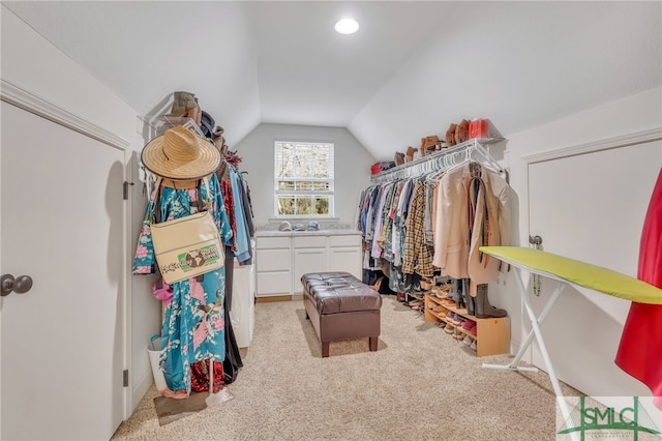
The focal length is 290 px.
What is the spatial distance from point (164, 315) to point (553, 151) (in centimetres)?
276

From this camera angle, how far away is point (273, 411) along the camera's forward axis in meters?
1.69

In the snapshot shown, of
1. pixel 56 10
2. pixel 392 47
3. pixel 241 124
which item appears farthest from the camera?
pixel 241 124

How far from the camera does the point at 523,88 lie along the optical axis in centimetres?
198

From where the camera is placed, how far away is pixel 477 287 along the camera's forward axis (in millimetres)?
2383

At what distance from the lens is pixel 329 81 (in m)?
3.02

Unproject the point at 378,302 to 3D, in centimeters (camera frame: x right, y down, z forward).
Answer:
(39, 69, 242)

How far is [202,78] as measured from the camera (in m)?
2.11

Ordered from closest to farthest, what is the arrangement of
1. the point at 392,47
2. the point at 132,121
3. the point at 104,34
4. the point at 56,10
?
the point at 56,10
the point at 104,34
the point at 132,121
the point at 392,47

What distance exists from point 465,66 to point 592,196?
1247 mm

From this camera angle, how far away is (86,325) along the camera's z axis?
1.33m

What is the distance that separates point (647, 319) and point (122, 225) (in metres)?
2.68

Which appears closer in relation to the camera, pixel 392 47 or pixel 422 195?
pixel 392 47

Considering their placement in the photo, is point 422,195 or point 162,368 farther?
point 422,195

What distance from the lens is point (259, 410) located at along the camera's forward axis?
1.70 m

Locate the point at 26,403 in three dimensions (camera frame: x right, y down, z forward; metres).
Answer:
(-1.07, 0.64, 1.01)

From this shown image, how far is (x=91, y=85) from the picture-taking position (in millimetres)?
1338

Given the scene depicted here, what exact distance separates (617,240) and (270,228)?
3.81 m

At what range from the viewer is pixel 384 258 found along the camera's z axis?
12.2 feet

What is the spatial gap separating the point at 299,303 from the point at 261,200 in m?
1.69

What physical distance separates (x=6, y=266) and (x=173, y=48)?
4.39 feet

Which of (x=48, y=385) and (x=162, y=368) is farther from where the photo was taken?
(x=162, y=368)

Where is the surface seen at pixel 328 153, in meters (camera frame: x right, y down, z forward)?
(-0.04, -1.10, 4.77)
